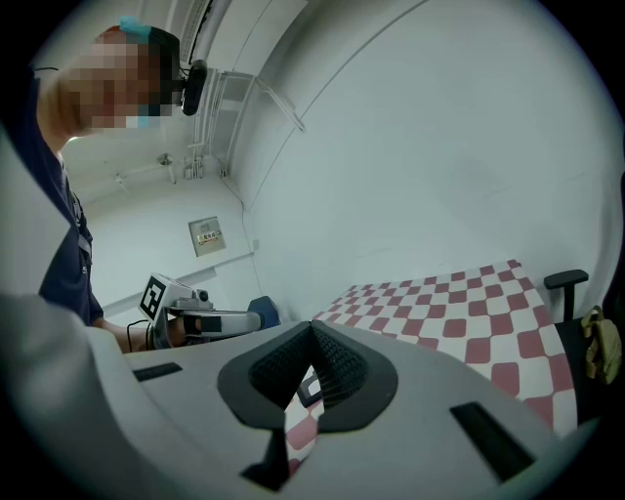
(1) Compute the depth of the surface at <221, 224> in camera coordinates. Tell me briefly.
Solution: 2.11 metres from the camera.
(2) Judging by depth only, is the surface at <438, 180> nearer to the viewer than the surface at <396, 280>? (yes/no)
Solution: Yes
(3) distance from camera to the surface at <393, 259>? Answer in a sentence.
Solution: The surface at <393, 259> sits about 0.80 metres away.
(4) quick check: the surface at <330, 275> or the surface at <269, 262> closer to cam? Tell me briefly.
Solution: the surface at <330, 275>
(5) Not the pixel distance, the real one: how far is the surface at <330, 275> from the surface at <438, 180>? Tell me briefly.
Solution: Somewhere around 0.99 metres.
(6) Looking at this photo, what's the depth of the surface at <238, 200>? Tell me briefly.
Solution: About 2.32 metres.
